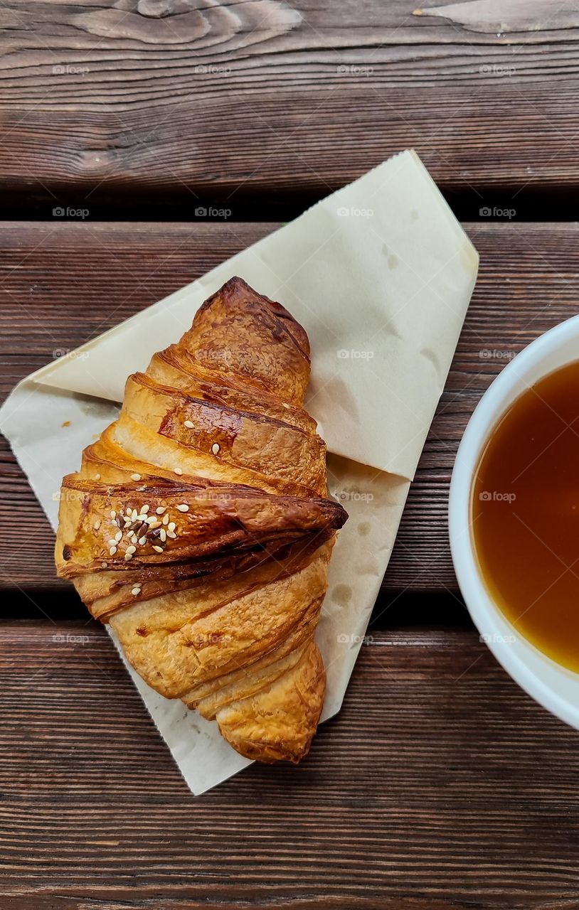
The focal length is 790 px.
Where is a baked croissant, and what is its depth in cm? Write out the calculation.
Pixel: (212, 525)
Edges: (205, 303), (237, 751)
Apparent size = sqrt((237 - 205)^2 + (751 - 303)^2) = 449 px
Real size ≈ 13.3 cm
Depth = focal length * real size / apparent size = 790 * 13.3 / 449 = 23.4 cm
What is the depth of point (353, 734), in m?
0.281
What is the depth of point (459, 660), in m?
0.280
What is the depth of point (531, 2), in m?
0.280
